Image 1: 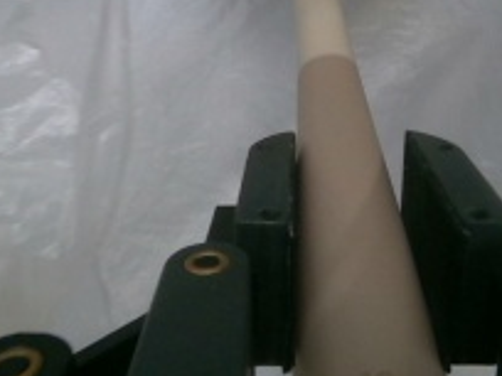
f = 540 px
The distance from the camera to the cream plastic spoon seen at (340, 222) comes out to 8.6cm.
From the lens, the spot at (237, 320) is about 6.2cm away.
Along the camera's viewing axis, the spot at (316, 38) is 15.6cm out.
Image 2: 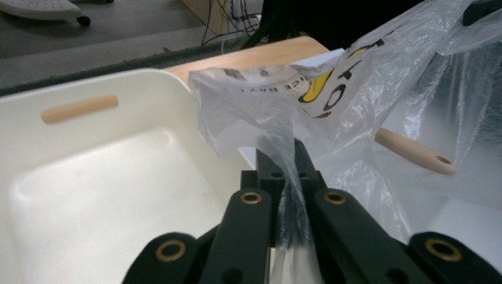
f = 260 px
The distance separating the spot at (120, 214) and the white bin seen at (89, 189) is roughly 4.7cm.
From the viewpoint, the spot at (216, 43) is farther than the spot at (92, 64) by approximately 33.8cm.
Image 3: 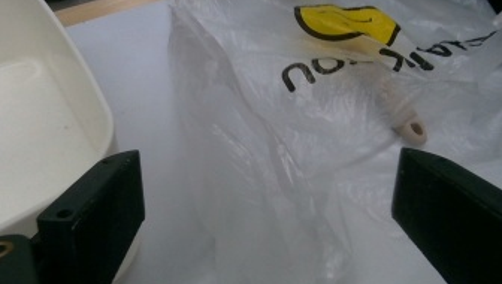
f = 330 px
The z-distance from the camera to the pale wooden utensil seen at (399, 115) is 28.0cm.
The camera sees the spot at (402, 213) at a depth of 9.5cm.
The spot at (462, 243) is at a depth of 7.6cm.
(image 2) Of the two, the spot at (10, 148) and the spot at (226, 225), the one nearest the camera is the spot at (226, 225).
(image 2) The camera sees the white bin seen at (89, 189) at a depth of 27.8cm.
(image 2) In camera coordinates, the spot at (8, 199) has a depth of 25.4cm.
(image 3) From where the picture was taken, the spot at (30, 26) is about 26.9cm away.
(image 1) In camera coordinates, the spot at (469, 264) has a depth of 7.2cm.
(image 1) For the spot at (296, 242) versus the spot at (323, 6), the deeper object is the spot at (323, 6).
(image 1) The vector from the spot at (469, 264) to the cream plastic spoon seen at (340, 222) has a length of 2.1cm.
